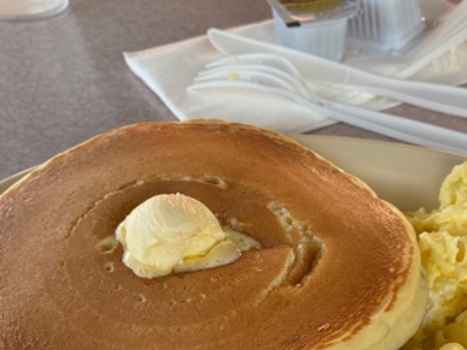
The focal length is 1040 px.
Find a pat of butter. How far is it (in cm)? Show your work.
Pixel: (176, 237)
Edges: (115, 234), (259, 244)
Size in the image = √((259 - 115)² + (244 - 234)²) = 144 px
True size ≈ 4.9 cm
Distance = focal length × true size / size in the image = 1040 × 4.9 / 144 = 35.4 cm
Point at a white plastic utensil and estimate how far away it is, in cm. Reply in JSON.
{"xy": [402, 92], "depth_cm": 53.0}
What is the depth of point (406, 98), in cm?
52.7
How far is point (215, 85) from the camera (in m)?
0.52
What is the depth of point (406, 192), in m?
0.45
